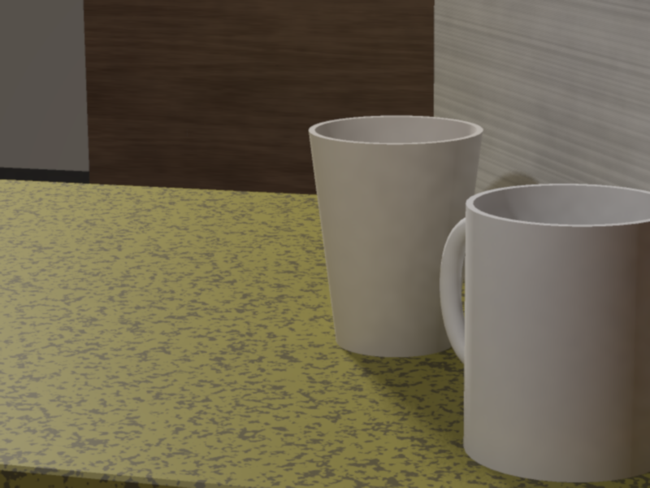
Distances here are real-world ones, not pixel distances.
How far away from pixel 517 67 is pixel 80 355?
0.930 feet

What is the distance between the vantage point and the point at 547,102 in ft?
3.31

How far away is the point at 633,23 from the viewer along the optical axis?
0.91m

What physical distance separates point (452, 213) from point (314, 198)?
1.386 feet

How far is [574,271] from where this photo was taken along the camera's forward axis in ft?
2.54

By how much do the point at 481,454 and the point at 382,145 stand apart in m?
0.19

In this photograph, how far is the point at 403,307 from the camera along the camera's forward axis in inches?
38.20

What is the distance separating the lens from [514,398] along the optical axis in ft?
2.61

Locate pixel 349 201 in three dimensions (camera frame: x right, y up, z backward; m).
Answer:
(0.012, 0.021, -0.959)

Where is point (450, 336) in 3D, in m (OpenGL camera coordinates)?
(0.058, -0.043, -0.883)

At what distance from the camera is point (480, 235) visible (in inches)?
31.41

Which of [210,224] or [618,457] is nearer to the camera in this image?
[618,457]

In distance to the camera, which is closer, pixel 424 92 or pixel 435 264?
pixel 435 264

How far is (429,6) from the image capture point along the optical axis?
159.3 cm

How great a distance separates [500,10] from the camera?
105.6 cm

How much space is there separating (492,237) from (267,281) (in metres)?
0.36

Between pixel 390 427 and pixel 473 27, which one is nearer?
pixel 390 427
